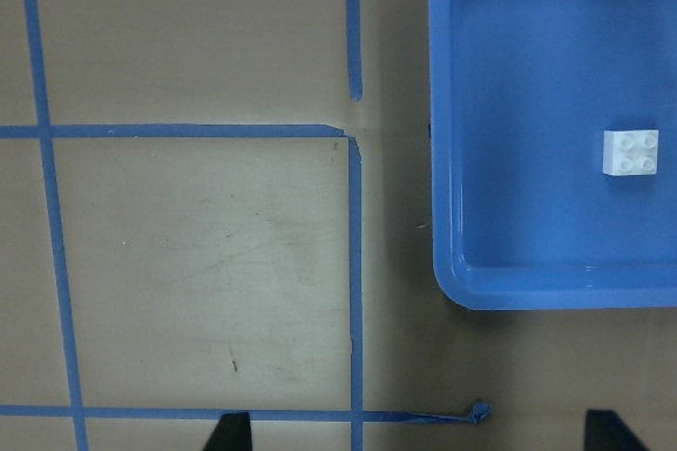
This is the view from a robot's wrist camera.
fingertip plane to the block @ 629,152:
24.2 cm.
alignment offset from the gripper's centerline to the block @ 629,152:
Right: 16.9 cm, up: 8.3 cm.
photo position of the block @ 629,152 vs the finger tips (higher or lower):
Higher.
